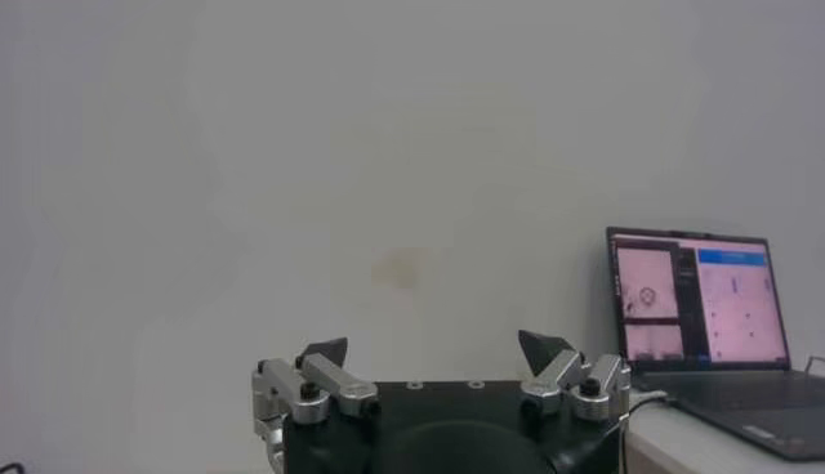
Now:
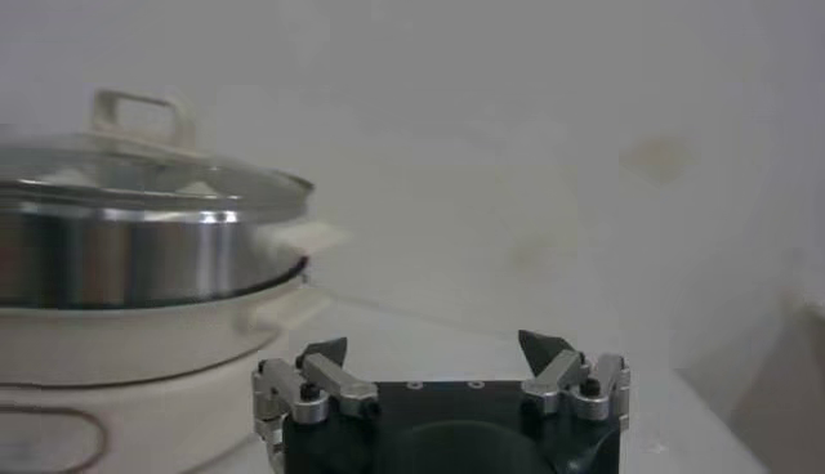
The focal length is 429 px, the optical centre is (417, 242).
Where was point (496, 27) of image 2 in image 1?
[231, 167]
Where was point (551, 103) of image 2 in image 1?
[295, 232]
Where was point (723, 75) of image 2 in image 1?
[434, 197]
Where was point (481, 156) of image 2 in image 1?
[233, 289]
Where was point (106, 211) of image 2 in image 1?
out of view
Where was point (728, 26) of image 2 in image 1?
[429, 160]
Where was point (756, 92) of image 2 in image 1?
[460, 209]
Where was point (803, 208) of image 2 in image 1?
[515, 296]
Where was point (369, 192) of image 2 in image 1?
[109, 344]
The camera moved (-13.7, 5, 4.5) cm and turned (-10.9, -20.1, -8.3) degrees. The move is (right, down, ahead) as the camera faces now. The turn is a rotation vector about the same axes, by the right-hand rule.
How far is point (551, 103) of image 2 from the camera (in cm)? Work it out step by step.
In image 1: (295, 232)
Lens distortion: small
Without the rotation = (295, 232) rotated by (10.9, 20.1, 8.3) degrees = (456, 144)
Parallax in x = 456 - 551 = -95 px
Pixels from centre = 456 - 417 = 39 px
Depth = (focal length · move right - pixels from centre · move ahead) / parallax = (429 · (-13.7) - 39 · 4.5) / (-95) = (-5877.3 - 175.5) / (-95) = -6052.8 / (-95) = 63.7 cm
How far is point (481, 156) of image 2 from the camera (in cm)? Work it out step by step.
In image 1: (233, 289)
Lens distortion: small
Without the rotation = (233, 289) rotated by (10.9, 20.1, 8.3) degrees = (395, 192)
Parallax in x = 395 - 481 = -86 px
Pixels from centre = 395 - 417 = -22 px
Depth = (focal length · move right - pixels from centre · move ahead) / parallax = (429 · (-13.7) - (-22) · 4.5) / (-86) = (-5877.3 - (-99)) / (-86) = -5778.3 / (-86) = 67.2 cm
